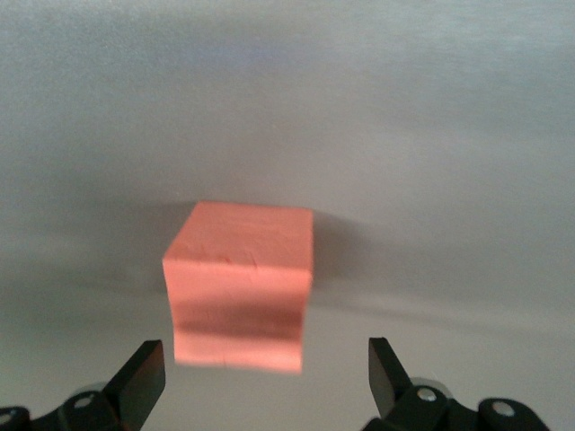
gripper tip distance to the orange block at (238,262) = 0.04 meters.
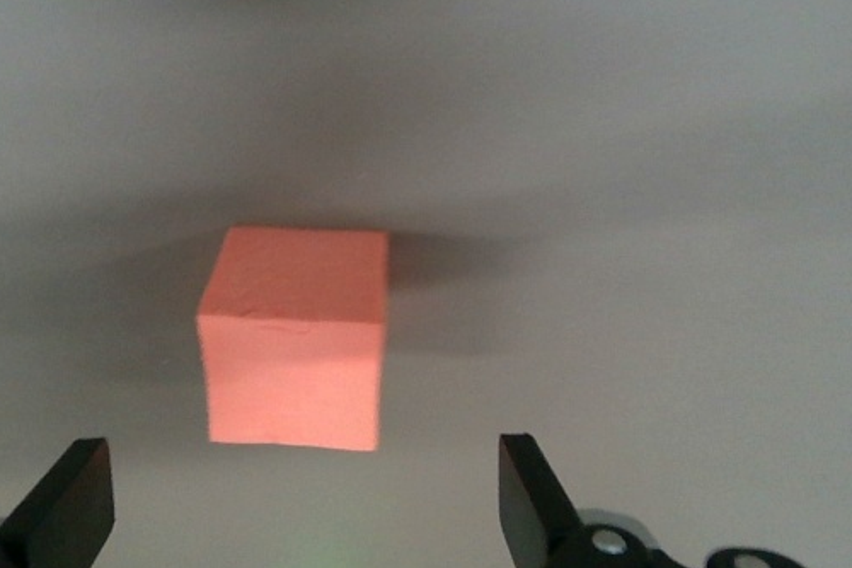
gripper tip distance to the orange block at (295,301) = 0.07 meters.
